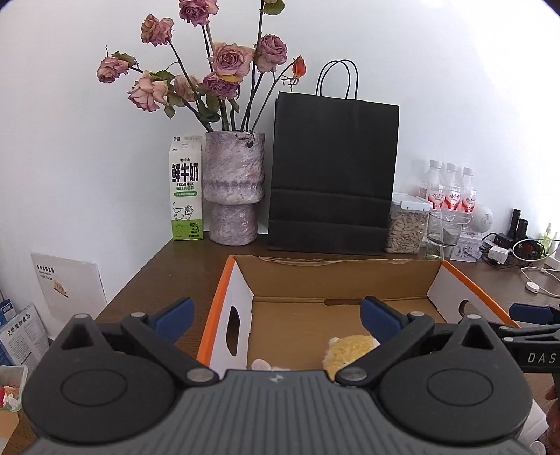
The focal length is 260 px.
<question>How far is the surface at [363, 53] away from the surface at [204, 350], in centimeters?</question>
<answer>That's roughly 67.8 centimeters.</answer>
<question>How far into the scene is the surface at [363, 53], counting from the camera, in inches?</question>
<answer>The camera is 19.8 inches from the surface at [363, 53].</answer>
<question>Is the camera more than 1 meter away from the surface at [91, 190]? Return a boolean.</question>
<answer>false</answer>
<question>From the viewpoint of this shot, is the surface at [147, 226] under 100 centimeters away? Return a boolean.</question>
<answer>true</answer>
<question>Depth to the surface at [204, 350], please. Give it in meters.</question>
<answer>Around 0.177 meters.</answer>
